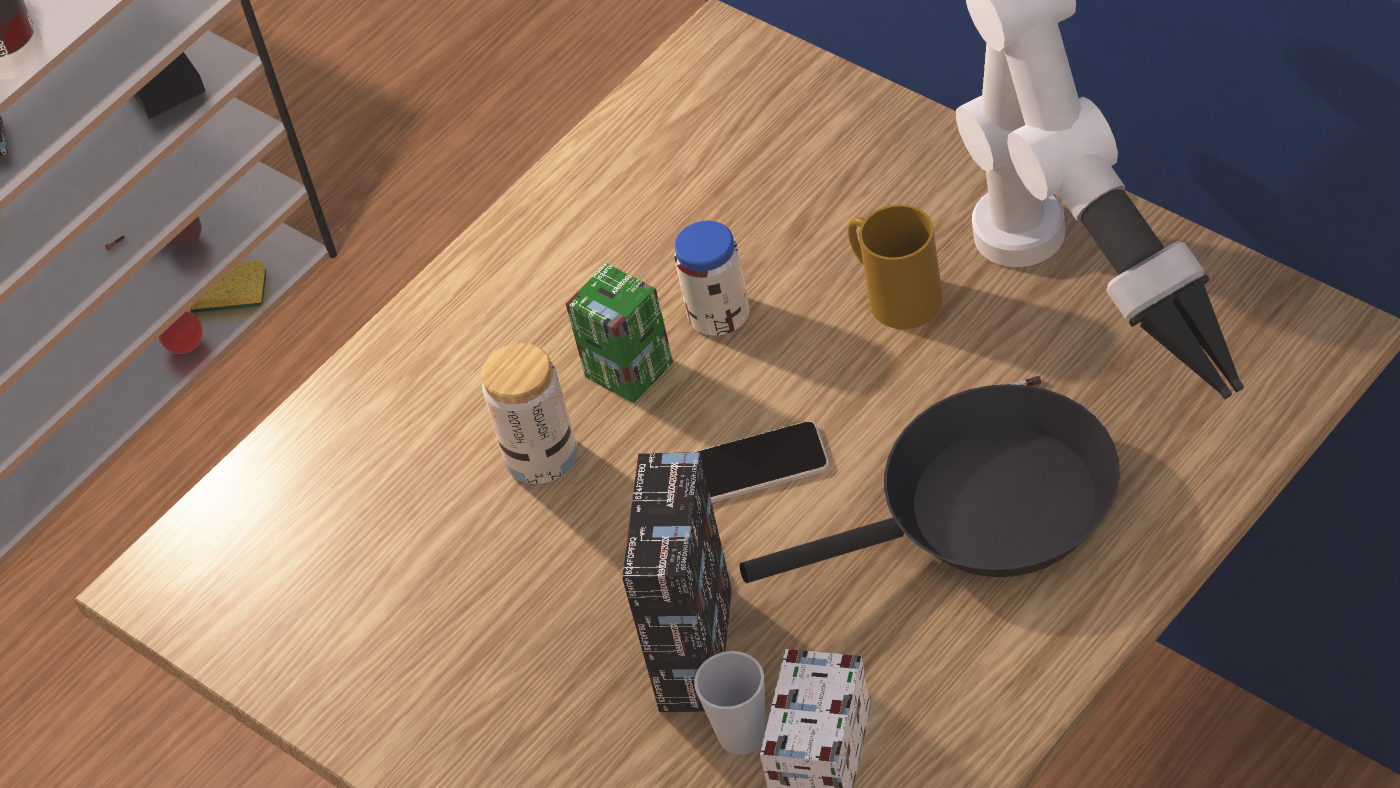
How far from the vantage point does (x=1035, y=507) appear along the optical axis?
329.7cm

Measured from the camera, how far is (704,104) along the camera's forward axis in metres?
3.748

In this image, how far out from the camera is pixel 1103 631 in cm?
319.1

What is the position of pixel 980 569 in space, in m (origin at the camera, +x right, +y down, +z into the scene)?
(0.280, 0.175, 3.212)

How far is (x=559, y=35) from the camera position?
5.126m

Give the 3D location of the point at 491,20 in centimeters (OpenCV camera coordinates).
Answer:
(-33.5, -59.9, 517.1)

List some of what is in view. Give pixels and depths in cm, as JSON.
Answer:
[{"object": "jar", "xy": [529, 413], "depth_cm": 332.4}, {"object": "box", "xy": [675, 575], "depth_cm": 302.8}]

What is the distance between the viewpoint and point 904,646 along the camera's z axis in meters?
3.215

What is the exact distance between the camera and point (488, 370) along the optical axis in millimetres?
3333

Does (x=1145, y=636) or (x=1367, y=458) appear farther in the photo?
(x=1367, y=458)

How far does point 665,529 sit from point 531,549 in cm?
33.2

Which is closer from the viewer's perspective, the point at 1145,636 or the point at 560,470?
the point at 1145,636

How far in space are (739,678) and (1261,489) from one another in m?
0.576

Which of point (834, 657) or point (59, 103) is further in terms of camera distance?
point (59, 103)

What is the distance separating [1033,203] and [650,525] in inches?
26.02

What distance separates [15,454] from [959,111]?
1.708 m

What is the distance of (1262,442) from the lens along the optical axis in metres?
3.313

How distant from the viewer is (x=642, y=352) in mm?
3440
